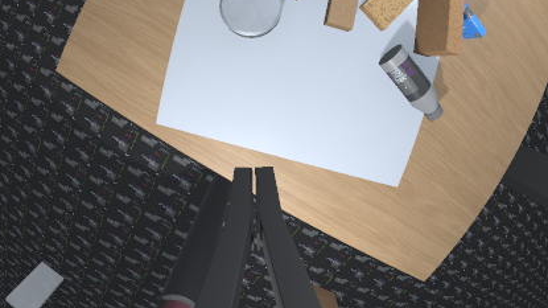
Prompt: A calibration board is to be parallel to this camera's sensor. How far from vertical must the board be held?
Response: 74°.

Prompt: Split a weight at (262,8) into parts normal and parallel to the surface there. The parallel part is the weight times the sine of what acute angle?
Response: 0°.

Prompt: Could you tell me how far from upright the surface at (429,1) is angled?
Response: 0°.

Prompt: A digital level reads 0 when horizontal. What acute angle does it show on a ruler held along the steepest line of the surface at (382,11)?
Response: 0°.

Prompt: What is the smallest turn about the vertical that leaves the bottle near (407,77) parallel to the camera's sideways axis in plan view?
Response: 45°.

